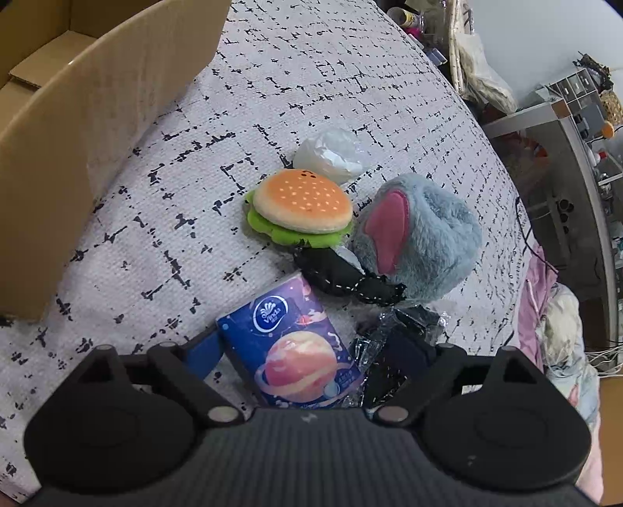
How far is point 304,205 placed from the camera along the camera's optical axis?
6.09 inches

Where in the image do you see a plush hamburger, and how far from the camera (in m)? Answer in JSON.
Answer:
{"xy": [300, 209], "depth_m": 0.153}

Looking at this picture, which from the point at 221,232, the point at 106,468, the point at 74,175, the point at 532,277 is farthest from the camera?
the point at 532,277

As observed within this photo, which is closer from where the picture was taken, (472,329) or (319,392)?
(319,392)

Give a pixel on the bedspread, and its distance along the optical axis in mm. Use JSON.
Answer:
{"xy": [195, 195], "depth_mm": 156}

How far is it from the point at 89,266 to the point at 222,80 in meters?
0.164

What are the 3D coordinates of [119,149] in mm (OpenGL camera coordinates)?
(-88, 51, -108)

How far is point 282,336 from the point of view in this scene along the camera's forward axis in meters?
0.132

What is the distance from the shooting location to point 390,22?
42.4cm

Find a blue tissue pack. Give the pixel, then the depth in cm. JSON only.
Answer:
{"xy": [296, 351], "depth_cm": 13.1}

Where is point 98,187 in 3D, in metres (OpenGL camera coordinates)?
(-0.096, 0.033, -0.104)

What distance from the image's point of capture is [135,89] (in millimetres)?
88

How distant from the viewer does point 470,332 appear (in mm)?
245

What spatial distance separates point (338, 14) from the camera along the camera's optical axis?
0.313m

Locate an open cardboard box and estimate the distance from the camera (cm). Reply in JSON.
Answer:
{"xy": [78, 129], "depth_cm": 6.5}

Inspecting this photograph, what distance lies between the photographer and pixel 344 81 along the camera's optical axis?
0.844 feet

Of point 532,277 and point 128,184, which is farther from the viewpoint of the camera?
point 532,277

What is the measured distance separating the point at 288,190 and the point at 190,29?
103 mm

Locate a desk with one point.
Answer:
[583,161]

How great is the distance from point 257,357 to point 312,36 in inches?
12.82

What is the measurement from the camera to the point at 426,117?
338mm

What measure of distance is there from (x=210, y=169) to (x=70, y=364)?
0.136m
